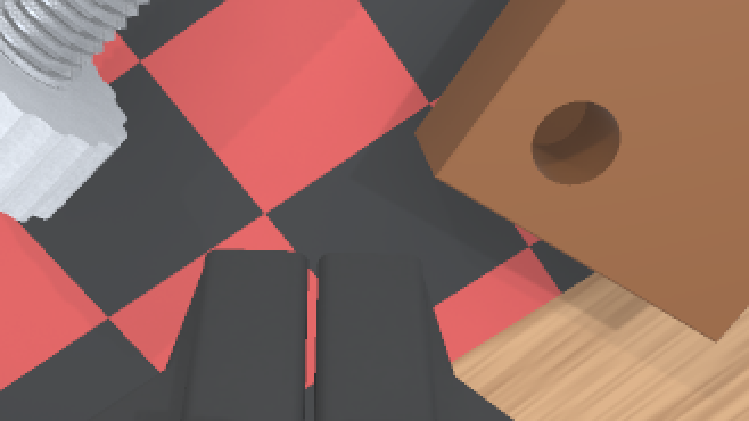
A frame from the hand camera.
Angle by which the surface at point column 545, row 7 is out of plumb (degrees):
1°
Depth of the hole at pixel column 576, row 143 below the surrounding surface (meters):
0.021 m
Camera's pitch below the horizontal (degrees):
63°
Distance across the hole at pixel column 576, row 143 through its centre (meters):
0.018 m
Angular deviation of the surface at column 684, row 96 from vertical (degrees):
90°
